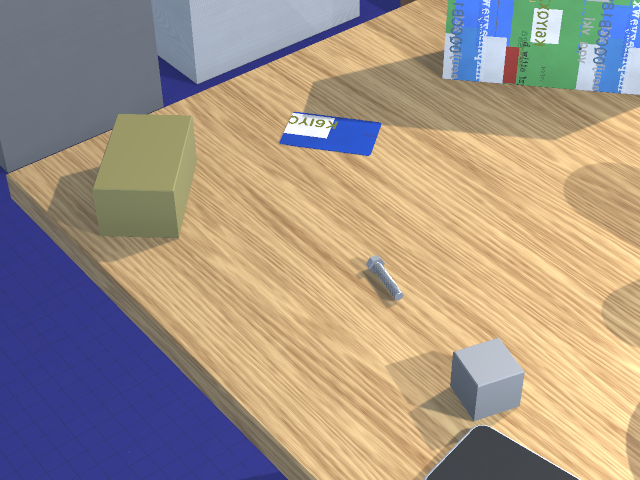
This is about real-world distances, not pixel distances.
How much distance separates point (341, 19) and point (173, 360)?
230.3 centimetres

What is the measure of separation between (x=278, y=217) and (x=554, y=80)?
328mm

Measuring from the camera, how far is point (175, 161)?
3.162ft

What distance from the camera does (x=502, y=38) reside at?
1.108 m

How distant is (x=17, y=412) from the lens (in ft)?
6.776

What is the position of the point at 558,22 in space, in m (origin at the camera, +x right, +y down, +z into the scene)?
(0.223, -0.204, 1.087)

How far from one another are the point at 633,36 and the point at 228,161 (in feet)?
1.297

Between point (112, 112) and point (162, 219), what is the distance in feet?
5.946

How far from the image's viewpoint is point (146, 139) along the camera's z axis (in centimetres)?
98.8

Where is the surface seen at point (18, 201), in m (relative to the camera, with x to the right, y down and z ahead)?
(-0.271, -0.035, 1.043)

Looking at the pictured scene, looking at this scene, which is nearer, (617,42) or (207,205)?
(207,205)

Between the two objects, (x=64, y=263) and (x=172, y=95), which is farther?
(x=172, y=95)

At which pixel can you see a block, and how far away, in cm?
(486,379), 79.1 cm

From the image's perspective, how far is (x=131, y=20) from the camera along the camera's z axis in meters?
2.609

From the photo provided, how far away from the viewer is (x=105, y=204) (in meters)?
0.946

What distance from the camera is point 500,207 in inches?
39.08

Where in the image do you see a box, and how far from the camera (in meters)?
(145, 176), 0.948 meters

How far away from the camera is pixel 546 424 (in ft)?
2.649

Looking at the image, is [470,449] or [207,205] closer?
[470,449]
